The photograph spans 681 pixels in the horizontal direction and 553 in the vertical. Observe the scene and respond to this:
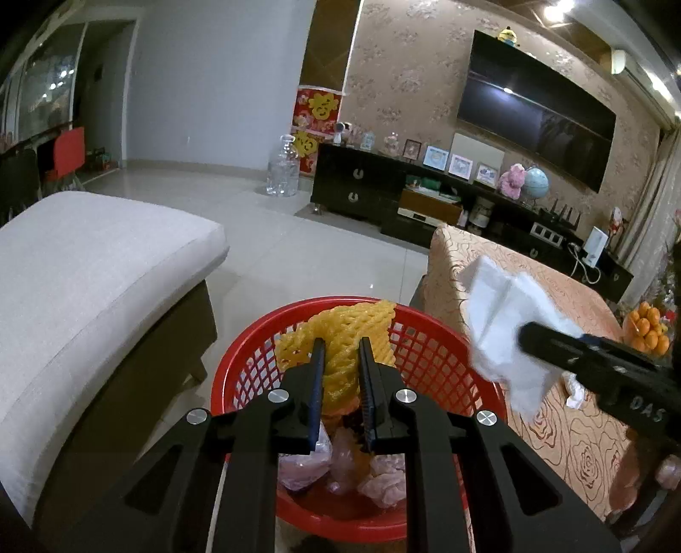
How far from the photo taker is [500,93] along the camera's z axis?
1077mm

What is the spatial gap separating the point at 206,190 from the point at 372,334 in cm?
199.7

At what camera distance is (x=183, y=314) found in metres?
0.389

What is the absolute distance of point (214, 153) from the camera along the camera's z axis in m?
1.942

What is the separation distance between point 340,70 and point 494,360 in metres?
1.939

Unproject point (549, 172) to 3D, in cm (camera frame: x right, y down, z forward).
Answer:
(147.7, -78.4, 130.7)

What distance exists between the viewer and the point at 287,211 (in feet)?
5.077

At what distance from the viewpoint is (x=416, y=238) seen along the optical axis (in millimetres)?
1471

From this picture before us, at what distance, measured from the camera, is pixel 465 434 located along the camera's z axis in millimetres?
64

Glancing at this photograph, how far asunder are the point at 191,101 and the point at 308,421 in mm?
2710

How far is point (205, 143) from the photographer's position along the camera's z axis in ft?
6.229

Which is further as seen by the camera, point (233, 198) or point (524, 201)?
point (233, 198)

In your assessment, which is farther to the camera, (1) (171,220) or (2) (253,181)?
(2) (253,181)

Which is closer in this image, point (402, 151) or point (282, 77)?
point (402, 151)

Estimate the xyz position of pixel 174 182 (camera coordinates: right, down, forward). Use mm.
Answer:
(-1402, -853, 1782)

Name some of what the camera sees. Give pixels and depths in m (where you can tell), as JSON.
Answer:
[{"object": "red plastic basket", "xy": [430, 353], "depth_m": 0.238}, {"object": "yellow foam fruit net", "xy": [341, 332]}, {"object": "pale sofa cushion", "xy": [98, 272]}]

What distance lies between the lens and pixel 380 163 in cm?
129.4

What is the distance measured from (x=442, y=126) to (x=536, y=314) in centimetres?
177.2
